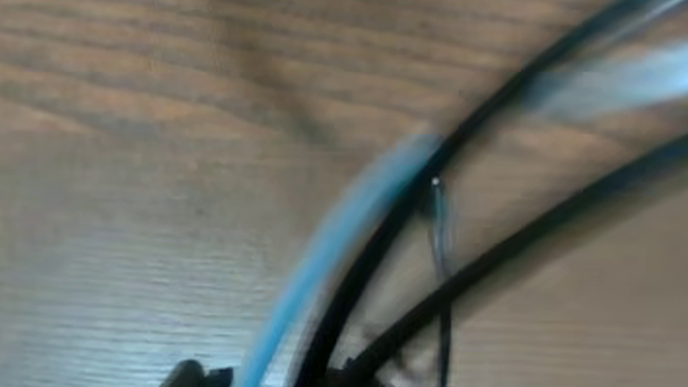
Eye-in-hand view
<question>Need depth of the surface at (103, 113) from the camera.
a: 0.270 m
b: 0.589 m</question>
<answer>a</answer>
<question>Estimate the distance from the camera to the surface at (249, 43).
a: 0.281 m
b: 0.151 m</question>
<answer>a</answer>
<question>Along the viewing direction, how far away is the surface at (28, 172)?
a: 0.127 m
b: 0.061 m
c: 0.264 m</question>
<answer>c</answer>
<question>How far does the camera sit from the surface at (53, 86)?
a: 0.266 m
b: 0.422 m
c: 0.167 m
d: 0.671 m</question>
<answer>a</answer>
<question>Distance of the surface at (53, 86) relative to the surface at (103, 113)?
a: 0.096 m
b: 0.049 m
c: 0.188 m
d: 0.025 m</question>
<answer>d</answer>
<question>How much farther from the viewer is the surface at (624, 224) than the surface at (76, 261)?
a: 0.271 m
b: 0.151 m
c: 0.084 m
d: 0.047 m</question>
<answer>d</answer>
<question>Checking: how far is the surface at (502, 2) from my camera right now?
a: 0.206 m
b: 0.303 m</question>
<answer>b</answer>
